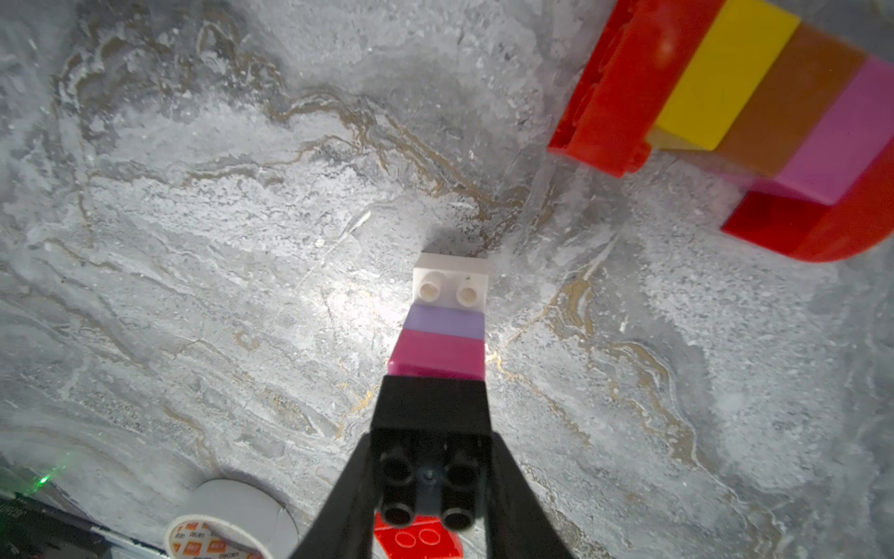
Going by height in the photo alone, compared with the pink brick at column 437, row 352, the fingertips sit lower.
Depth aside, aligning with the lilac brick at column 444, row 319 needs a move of 3 mm right and 16 mm up.
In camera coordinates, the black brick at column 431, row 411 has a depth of 87 mm.
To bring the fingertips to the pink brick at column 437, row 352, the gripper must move 1 mm right, 16 mm up and 23 mm forward.
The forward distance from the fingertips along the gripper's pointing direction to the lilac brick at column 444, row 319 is 42 mm.
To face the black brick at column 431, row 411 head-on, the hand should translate 1 mm left and 17 mm up.
